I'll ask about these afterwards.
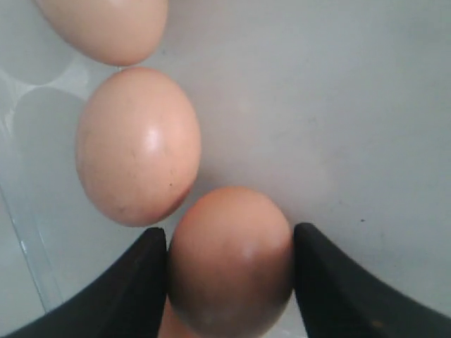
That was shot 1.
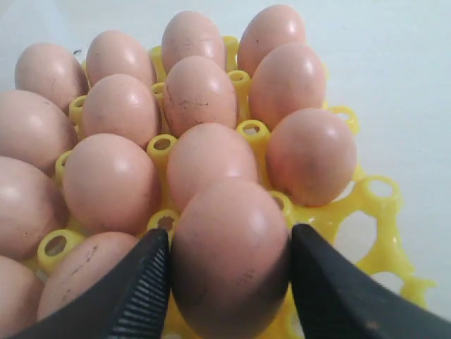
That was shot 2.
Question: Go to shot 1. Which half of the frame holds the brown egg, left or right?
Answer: Left

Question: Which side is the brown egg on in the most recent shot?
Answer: Right

